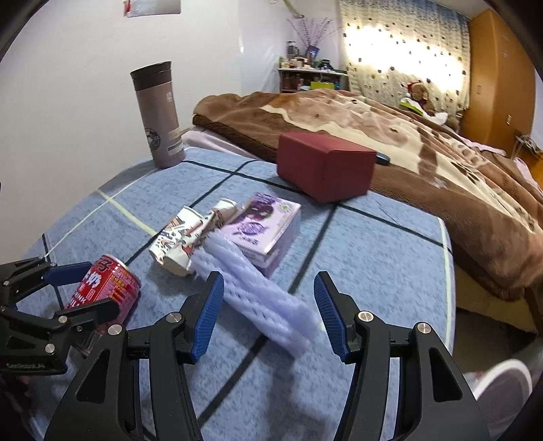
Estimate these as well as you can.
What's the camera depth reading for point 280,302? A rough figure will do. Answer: Approx. 13 centimeters
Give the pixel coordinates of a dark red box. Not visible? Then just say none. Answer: 325,166
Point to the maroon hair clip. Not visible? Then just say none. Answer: none
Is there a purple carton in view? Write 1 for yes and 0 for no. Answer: 1
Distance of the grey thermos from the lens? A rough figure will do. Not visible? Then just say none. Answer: Approx. 29 centimeters
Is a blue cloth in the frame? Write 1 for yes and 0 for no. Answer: 1
